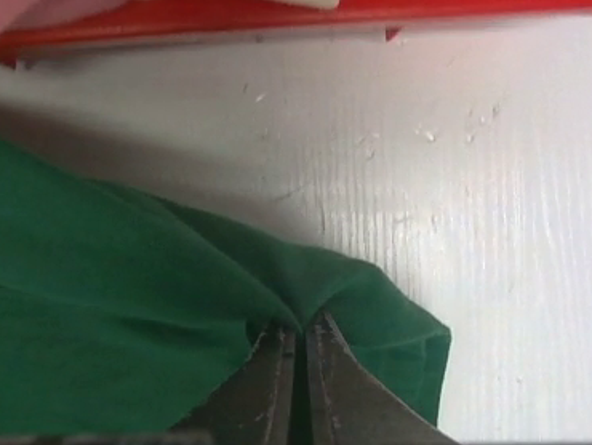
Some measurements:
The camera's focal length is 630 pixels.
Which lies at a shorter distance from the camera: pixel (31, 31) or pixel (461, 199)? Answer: pixel (31, 31)
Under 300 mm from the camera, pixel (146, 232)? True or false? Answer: true
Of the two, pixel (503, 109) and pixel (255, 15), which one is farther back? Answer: pixel (503, 109)
